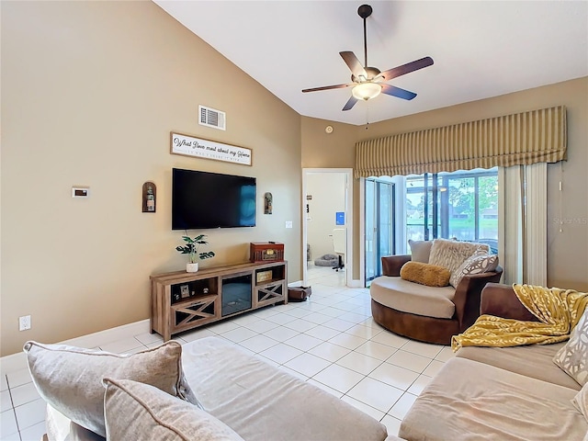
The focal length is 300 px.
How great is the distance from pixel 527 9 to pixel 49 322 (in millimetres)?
5161

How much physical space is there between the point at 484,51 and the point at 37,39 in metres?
4.37

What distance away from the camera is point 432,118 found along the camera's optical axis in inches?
178

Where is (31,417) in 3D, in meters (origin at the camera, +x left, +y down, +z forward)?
(1.76, 1.32, 1.98)

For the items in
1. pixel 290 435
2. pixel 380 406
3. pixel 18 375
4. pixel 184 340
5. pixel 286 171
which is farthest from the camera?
pixel 286 171

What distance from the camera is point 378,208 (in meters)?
5.48

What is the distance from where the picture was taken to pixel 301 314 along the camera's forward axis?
398 cm

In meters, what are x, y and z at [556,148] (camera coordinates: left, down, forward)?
(-3.07, -0.84, 3.45)

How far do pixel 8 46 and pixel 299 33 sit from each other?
268 cm

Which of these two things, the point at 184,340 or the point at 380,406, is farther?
the point at 184,340

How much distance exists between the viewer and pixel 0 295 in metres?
2.47

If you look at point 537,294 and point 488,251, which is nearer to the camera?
point 537,294

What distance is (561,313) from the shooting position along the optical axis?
204cm

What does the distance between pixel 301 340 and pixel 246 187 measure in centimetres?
221

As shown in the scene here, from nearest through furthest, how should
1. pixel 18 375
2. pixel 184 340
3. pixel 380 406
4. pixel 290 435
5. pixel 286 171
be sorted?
pixel 290 435 → pixel 380 406 → pixel 18 375 → pixel 184 340 → pixel 286 171

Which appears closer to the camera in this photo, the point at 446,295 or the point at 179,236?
the point at 446,295

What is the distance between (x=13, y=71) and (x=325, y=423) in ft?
11.5

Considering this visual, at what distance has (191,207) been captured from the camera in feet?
11.9

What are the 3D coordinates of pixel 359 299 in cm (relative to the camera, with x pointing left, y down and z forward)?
(-104, 124, 466)

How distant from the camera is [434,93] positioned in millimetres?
4047

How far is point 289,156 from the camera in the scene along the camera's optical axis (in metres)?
5.03

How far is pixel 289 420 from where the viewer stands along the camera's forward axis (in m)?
1.16

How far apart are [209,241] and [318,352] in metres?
1.99
